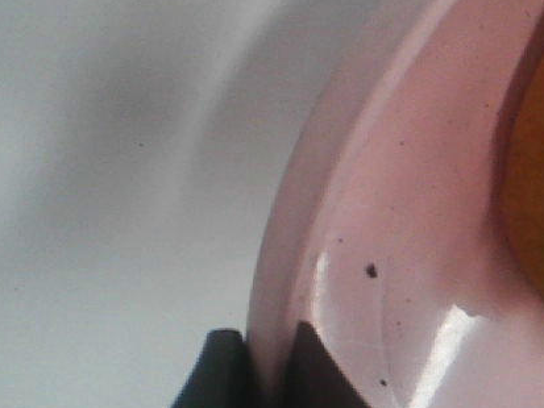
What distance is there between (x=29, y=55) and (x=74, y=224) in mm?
48

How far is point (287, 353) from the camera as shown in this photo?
100 millimetres

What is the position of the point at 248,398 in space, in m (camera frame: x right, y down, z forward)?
(-0.004, 0.030, 0.102)

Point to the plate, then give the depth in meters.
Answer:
(405, 292), 0.139 meters

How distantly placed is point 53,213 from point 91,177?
0.048ft

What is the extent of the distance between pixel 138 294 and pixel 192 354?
0.103 ft

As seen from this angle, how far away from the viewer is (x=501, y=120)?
0.137m

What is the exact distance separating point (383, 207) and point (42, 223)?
0.326 ft

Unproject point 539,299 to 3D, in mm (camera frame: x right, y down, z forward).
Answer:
(59, 21, 150)

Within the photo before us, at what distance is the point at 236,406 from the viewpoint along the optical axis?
0.094m

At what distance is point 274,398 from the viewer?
0.094m

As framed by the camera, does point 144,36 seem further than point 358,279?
Yes

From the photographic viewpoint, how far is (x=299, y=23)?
0.669 ft

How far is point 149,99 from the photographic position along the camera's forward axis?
0.186 meters

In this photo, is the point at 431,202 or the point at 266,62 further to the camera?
the point at 266,62

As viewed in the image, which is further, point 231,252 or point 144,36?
point 231,252

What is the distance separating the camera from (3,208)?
175 mm

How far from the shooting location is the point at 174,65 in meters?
0.187
